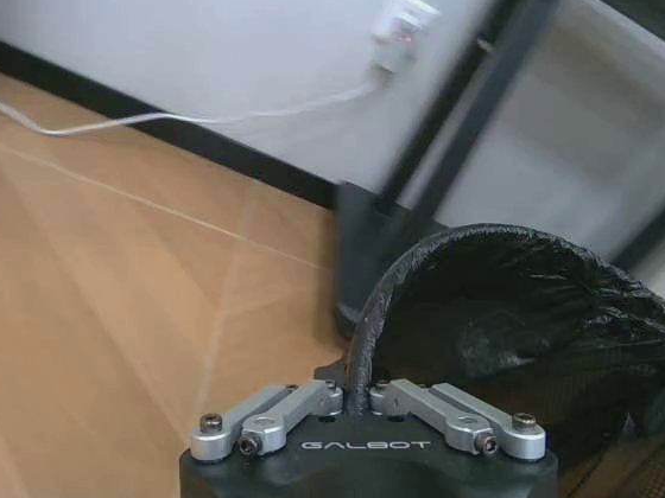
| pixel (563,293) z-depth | 0.266 meters. |
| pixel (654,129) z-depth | 0.960 meters. |
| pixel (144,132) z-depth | 0.925 meters. |
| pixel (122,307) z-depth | 0.569 meters. |
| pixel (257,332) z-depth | 0.641 meters. |
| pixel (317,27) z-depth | 0.842 meters. |
